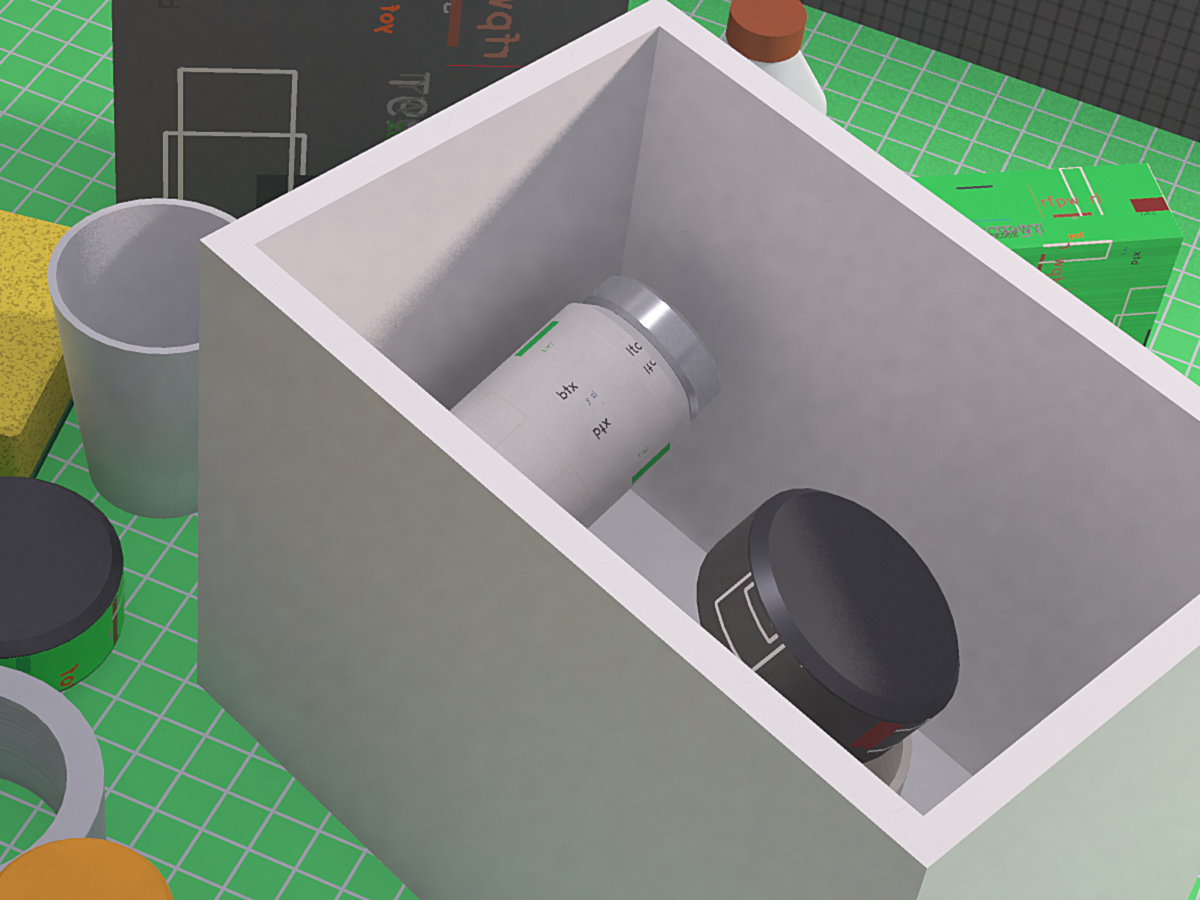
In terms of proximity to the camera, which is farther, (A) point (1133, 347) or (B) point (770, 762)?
(A) point (1133, 347)

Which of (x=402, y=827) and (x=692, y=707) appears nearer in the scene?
(x=692, y=707)

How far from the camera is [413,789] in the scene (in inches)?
37.11

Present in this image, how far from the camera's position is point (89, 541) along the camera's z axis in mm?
1026

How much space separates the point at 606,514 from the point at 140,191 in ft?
0.755

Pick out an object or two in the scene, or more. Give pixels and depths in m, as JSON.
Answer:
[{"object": "can", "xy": [833, 617], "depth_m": 0.871}]

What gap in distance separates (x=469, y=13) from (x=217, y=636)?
0.866 ft

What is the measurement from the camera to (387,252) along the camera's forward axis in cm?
92.9

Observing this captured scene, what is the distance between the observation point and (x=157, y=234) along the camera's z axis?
1061mm

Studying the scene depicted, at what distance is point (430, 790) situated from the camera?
93.4 centimetres

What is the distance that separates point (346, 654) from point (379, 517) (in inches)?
3.07

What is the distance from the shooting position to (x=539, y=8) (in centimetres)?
109.4

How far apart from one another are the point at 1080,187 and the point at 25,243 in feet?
1.351

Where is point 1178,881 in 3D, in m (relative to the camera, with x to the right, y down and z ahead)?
(0.197, 0.147, 0.971)

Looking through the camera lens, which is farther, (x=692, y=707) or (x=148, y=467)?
(x=148, y=467)

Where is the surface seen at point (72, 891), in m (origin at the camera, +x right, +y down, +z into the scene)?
(-0.155, 0.130, 0.840)

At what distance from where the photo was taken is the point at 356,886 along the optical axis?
3.216 ft

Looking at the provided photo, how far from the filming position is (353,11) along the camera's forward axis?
1086 millimetres
